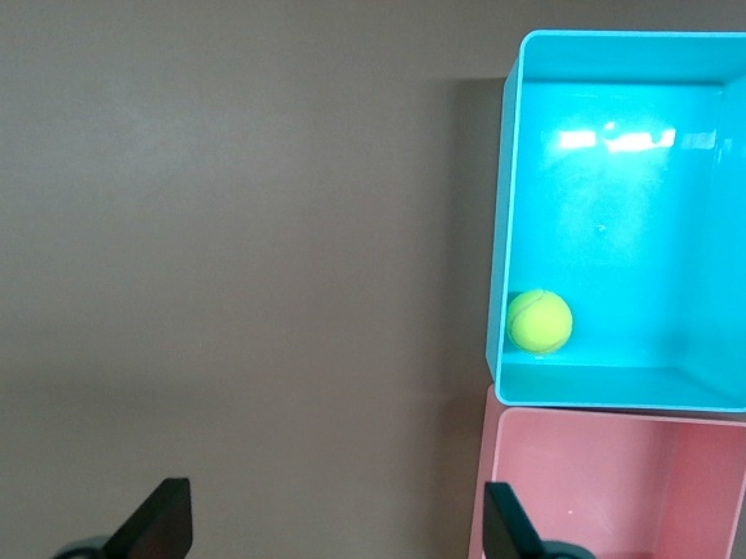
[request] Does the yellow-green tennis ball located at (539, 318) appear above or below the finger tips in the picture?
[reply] In the picture, the yellow-green tennis ball located at (539, 318) is above the finger tips.
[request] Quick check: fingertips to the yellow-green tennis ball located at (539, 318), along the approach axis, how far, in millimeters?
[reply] 322 mm.
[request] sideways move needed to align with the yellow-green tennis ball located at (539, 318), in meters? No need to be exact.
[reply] About 0.17 m to the right, I think.
